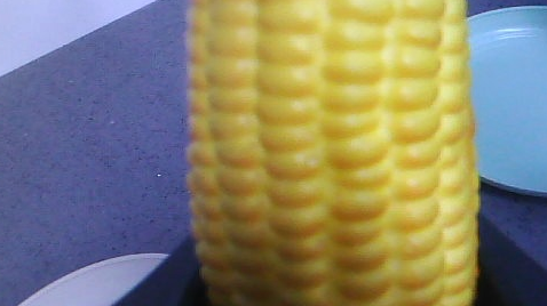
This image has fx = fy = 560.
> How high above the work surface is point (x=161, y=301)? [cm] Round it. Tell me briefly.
Its height is 26 centimetres.
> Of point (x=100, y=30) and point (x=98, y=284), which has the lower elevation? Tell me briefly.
It's point (x=100, y=30).
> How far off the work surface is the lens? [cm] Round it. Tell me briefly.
The camera is at 33 centimetres.
